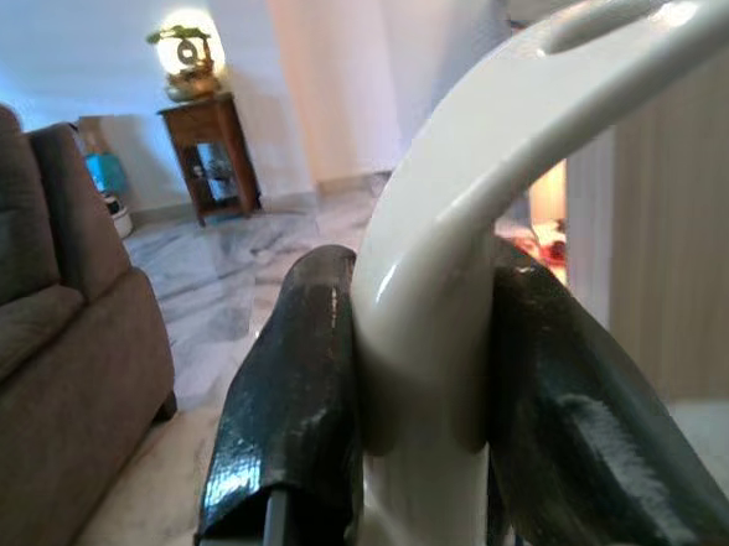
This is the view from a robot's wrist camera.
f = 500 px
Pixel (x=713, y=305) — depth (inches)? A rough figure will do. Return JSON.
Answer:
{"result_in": 40}
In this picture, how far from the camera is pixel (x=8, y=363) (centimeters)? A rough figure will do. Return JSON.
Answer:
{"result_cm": 88}
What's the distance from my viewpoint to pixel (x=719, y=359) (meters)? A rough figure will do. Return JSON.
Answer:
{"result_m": 1.08}
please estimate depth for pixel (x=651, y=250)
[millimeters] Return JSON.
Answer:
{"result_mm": 988}
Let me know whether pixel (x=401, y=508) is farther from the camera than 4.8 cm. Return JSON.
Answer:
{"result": true}
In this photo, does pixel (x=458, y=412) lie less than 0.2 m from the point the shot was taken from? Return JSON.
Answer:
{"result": true}
